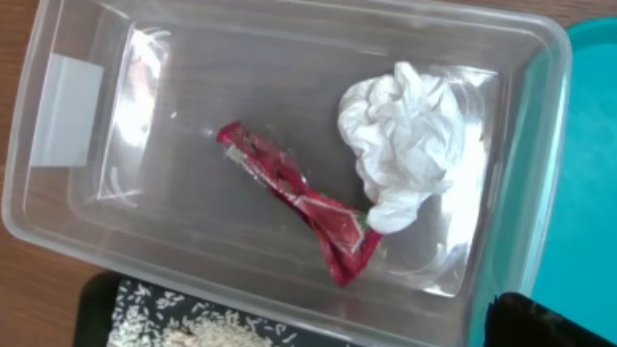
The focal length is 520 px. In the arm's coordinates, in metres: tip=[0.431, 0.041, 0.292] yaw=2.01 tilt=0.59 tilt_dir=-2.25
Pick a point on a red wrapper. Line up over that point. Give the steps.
Red wrapper: at (347, 239)
Where the gripper would land: (348, 207)
Offset right in the picture ≈ -0.001 m
Offset up in the picture ≈ -0.022 m
Picture right, in the arm's axes = (cos(yaw), sin(yaw)) = (cos(2.01), sin(2.01)) = (-0.425, 0.905)
Picture up, in the arm's axes = (-sin(yaw), cos(yaw)) = (-0.905, -0.425)
Move = offset right × picture right + offset up × picture up = -0.001 × (-0.425, 0.905) + (-0.022) × (-0.905, -0.425) = (0.020, 0.008) m
Target = tip + move = (0.431, 0.041) + (0.020, 0.008) = (0.451, 0.049) m
Length of the move = √(0.020² + 0.008²) = 0.022 m
Lined up before moving (within 0.02 m)? 0.022 ≥ 0.02, so no
